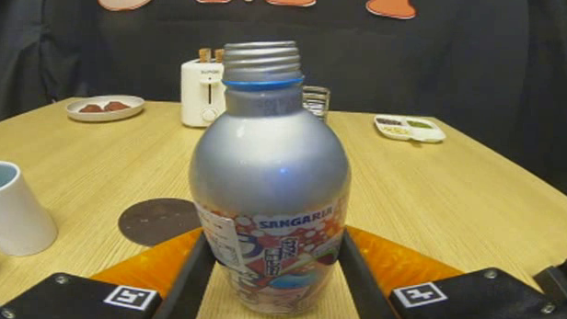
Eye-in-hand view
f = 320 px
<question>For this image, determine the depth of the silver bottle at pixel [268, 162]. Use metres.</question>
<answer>Roughly 0.082 m.</answer>
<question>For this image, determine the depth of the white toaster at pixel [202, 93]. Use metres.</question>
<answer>Roughly 0.524 m.</answer>
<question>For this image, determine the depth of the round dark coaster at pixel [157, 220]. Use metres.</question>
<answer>Roughly 0.250 m.</answer>
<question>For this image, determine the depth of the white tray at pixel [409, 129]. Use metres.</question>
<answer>Roughly 0.570 m.</answer>
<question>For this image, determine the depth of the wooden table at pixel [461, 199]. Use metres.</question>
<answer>Roughly 0.310 m.</answer>
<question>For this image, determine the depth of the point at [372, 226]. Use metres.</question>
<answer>Roughly 0.263 m.</answer>
